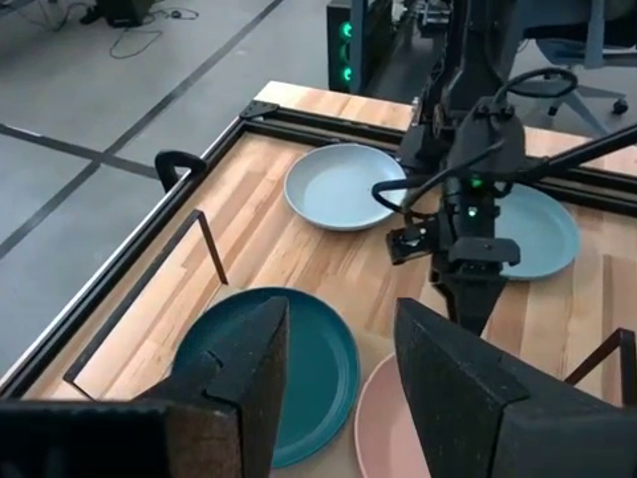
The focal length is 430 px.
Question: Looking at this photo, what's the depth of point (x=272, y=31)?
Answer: 324 cm

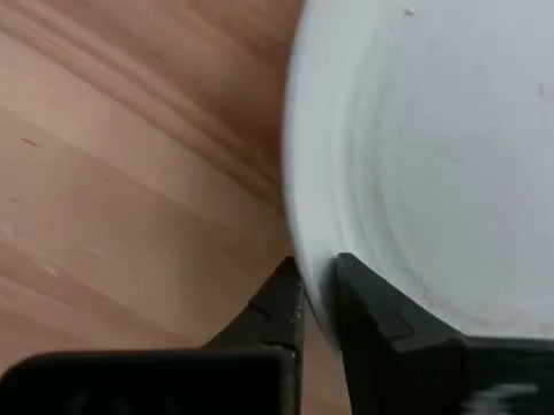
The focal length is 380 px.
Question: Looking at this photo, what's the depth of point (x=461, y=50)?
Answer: 11 cm

